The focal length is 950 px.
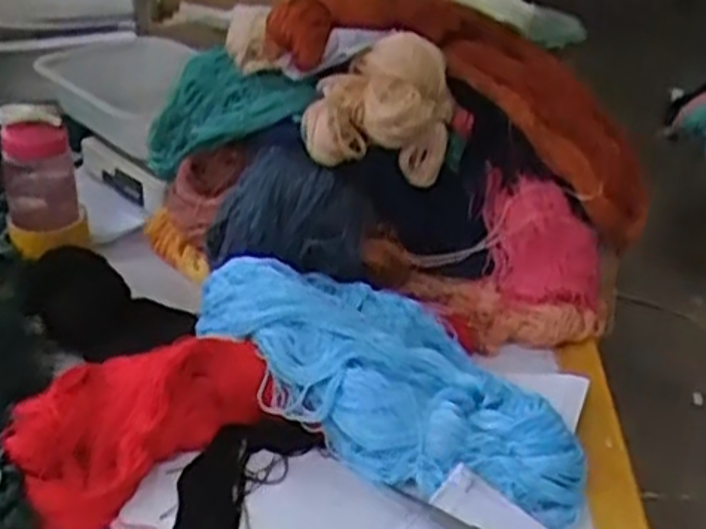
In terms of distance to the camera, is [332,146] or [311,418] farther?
[332,146]

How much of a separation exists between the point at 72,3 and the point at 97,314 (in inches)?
38.58

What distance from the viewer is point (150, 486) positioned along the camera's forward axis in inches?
30.87

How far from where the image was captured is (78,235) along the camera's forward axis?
1.057 m

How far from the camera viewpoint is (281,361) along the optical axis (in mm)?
841

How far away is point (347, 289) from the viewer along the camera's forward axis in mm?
951

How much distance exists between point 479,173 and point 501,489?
40.3 cm

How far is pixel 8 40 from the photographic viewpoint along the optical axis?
5.011ft

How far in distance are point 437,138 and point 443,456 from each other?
0.397m

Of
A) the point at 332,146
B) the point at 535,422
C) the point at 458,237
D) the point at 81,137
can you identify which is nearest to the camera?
the point at 535,422

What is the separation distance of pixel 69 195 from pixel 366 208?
12.98 inches

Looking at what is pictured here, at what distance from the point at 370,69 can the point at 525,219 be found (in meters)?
0.238

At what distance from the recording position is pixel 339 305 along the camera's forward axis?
2.956 feet

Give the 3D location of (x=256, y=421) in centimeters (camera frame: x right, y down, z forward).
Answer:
(-8.4, 13.7, 82.9)

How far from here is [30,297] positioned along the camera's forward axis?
3.146 ft

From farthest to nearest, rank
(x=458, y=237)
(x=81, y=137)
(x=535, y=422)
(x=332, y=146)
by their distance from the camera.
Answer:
(x=81, y=137) → (x=458, y=237) → (x=332, y=146) → (x=535, y=422)

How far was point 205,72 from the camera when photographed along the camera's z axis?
1114mm

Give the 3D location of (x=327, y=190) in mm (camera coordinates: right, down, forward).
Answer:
(-26, -76, 979)

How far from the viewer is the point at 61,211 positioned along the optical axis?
41.75 inches

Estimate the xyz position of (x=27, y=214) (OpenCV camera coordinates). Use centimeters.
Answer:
(-35.5, -5.4, 104.1)

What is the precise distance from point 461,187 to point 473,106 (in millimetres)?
114

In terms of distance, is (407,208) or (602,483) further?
(407,208)
